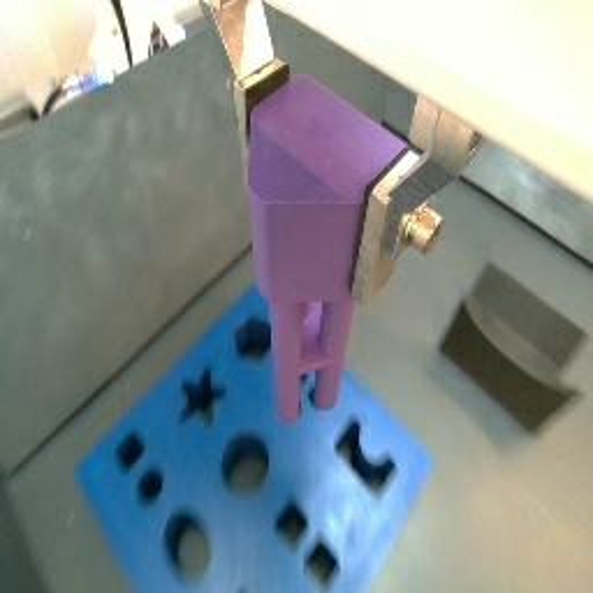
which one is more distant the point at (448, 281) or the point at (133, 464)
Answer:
the point at (448, 281)
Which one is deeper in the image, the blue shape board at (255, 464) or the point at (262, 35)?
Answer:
the blue shape board at (255, 464)
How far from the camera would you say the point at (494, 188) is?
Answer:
543mm
